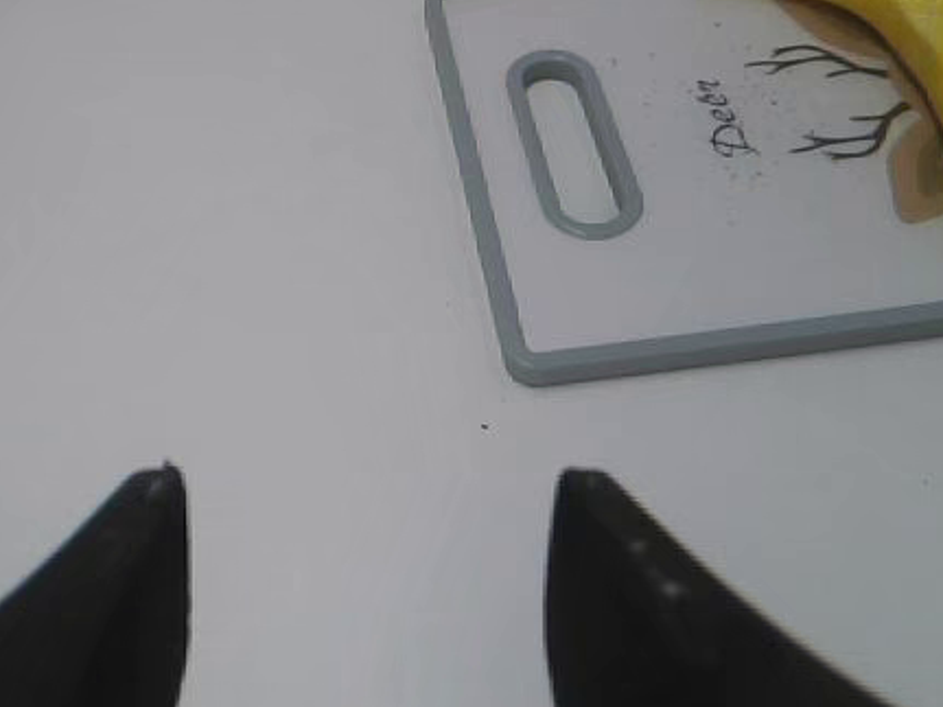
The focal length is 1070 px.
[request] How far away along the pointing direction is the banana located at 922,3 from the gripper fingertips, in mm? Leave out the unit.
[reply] 352
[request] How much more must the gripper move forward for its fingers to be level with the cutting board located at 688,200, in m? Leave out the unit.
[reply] 0.310
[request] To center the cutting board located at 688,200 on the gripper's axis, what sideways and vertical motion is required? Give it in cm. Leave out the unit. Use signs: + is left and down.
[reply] (-13.2, 5.3)
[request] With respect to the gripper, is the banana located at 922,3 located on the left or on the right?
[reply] right
